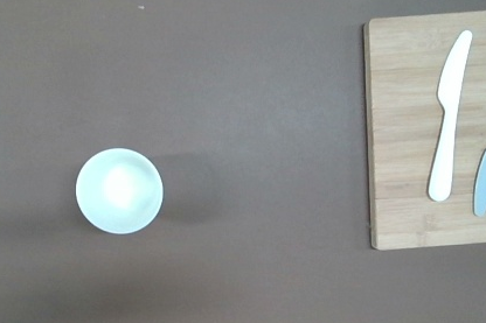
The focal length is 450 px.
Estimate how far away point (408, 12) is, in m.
0.465
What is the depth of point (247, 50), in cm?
46.6
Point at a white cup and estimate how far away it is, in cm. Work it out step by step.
Position in the image: (120, 184)
Endpoints: (76, 191), (162, 191)
Apparent size = 162 - 76 = 86 px
Physical size ~ 7.7 cm
Distance = focal length * physical size / apparent size = 450 * 7.7 / 86 = 40.3 cm
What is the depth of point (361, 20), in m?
0.465
